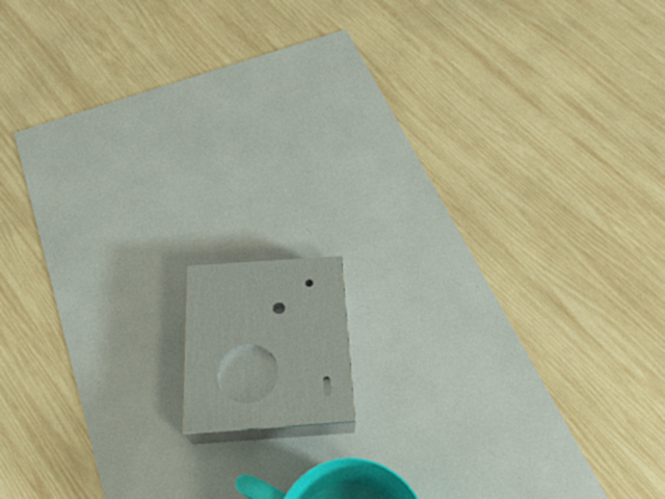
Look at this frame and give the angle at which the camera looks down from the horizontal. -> about 64°
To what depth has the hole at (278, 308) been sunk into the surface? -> about 10mm
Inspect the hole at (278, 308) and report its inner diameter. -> about 8mm
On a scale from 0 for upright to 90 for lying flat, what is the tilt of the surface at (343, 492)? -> about 90°
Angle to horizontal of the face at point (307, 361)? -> about 0°
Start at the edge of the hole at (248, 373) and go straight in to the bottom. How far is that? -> about 7mm
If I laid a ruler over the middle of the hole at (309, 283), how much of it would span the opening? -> about 5mm
